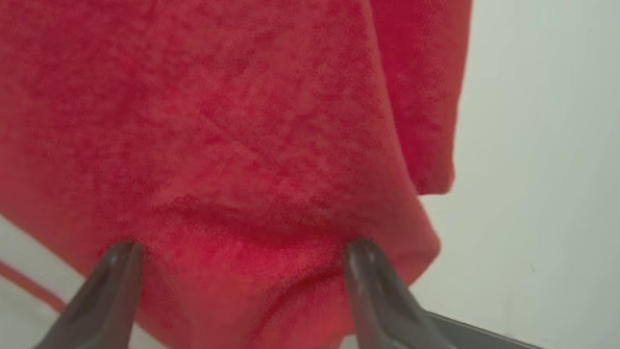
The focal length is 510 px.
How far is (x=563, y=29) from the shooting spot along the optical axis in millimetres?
510

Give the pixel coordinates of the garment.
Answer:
[179, 98]

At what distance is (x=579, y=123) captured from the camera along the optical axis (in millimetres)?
529

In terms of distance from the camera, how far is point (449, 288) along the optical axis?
71.5cm

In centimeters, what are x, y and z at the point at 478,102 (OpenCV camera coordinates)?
(18.2, -7.6, 58.8)

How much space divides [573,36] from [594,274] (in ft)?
0.833

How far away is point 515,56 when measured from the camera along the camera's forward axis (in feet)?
1.793

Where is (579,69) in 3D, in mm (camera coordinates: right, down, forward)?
(250, -96, 513)

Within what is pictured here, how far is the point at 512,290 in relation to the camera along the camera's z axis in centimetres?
65.1

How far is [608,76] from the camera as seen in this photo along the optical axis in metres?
0.500

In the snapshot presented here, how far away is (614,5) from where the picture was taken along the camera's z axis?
47.7 centimetres

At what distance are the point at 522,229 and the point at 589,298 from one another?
0.105m

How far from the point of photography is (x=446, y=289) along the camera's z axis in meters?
0.719
